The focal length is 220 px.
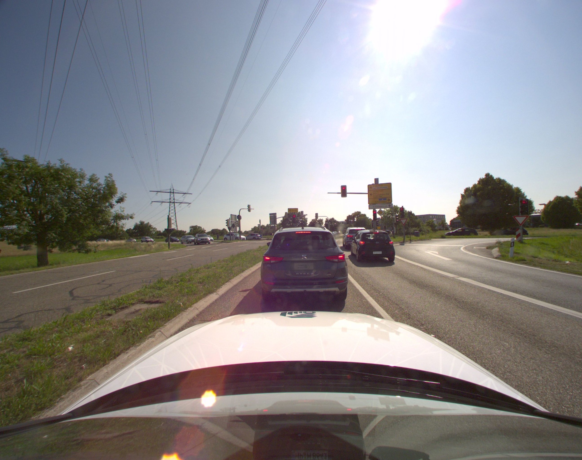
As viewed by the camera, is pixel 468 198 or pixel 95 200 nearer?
pixel 95 200

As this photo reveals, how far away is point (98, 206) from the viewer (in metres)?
13.5

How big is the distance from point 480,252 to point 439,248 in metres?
2.98

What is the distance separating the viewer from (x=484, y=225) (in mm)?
37434

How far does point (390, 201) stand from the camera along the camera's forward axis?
23.7 m

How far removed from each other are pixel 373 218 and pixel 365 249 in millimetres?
40864

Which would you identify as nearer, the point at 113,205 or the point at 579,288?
the point at 579,288

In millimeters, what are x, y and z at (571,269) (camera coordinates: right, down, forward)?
(9393, 1368, 7395)

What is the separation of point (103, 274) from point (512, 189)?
49554mm

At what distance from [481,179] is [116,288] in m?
51.2

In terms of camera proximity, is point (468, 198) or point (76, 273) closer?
point (76, 273)

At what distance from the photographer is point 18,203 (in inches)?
409

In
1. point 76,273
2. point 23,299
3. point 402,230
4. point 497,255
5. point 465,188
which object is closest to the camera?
point 23,299

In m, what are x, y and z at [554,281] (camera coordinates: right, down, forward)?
(7.04, 1.43, 5.92)

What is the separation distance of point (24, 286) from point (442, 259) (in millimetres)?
15489

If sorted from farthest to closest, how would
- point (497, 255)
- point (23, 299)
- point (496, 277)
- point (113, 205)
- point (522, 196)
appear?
point (522, 196) > point (113, 205) > point (497, 255) > point (496, 277) > point (23, 299)

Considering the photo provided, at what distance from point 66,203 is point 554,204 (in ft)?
359

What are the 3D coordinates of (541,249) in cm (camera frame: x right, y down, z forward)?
(1447, 121, 1276)

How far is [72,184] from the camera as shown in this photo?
11.6 meters

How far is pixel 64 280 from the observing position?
23.3 feet

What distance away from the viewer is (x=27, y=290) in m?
5.90

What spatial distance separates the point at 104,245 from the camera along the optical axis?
158 feet

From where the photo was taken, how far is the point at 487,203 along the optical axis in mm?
35344
